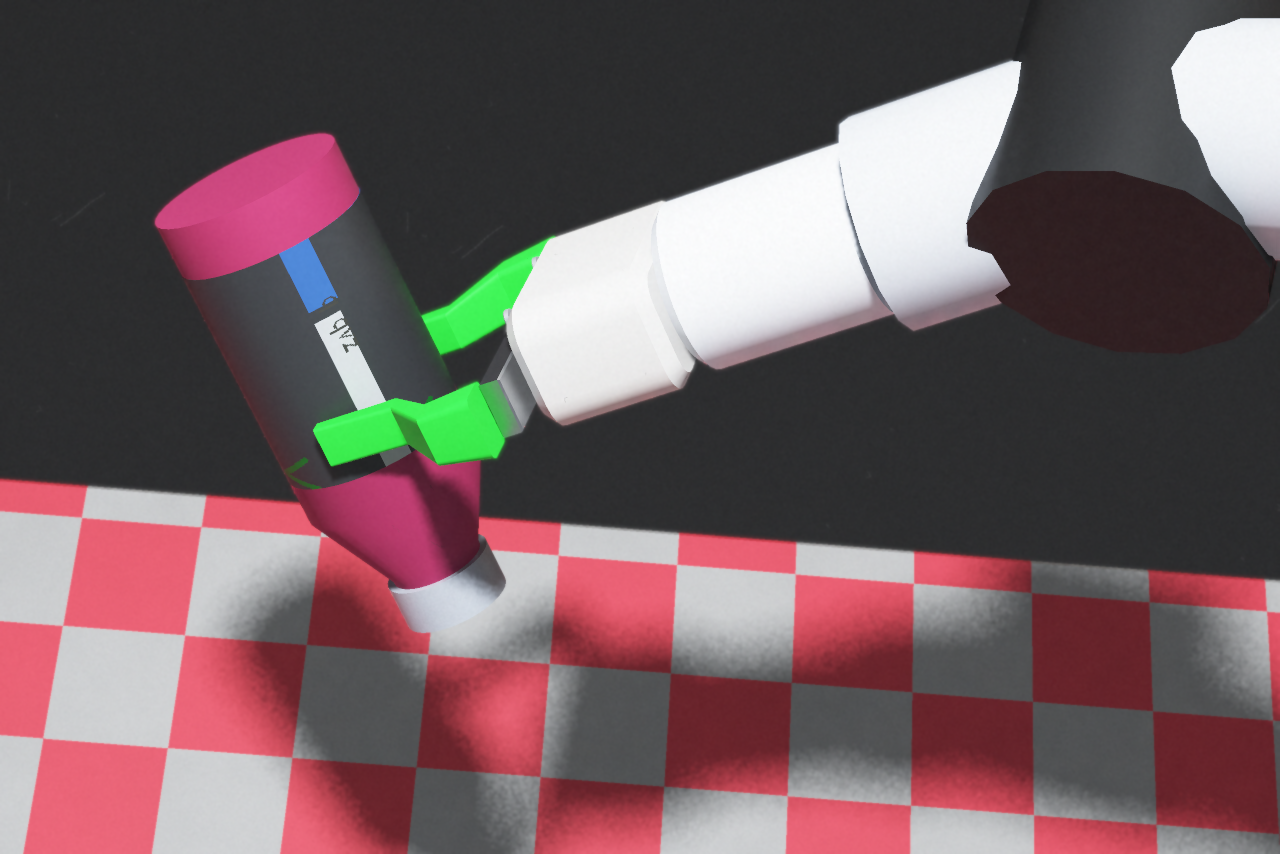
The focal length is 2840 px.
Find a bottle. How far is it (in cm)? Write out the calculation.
Location: (331, 356)
Opposite edges: (235, 162), (464, 620)
Apparent size = √((464 − 235)² + (620 − 162)²) = 512 px
Physical size ≈ 13.8 cm
Depth = focal length × physical size ÷ apparent size = 2840 × 13.8 ÷ 512 = 76.5 cm
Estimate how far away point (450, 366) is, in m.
2.103
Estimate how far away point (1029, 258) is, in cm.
67.9
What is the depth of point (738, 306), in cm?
70.6
